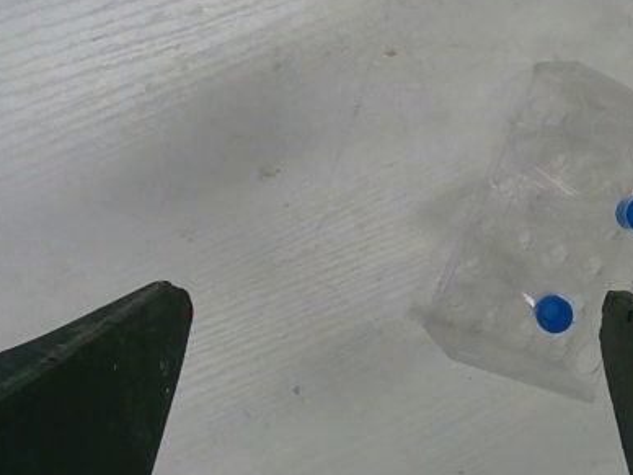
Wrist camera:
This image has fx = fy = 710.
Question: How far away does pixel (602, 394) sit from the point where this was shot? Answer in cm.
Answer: 34.7 cm

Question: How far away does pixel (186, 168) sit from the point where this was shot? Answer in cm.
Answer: 29.3 cm

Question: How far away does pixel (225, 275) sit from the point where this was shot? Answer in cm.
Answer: 30.5 cm

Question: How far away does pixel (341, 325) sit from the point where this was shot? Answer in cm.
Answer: 31.7 cm

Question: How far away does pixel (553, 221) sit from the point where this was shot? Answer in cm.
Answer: 32.2 cm

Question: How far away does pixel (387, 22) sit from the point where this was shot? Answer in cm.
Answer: 29.1 cm

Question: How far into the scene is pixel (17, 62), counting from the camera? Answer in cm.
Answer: 27.6 cm

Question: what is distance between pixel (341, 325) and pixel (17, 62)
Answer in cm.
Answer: 16.5 cm

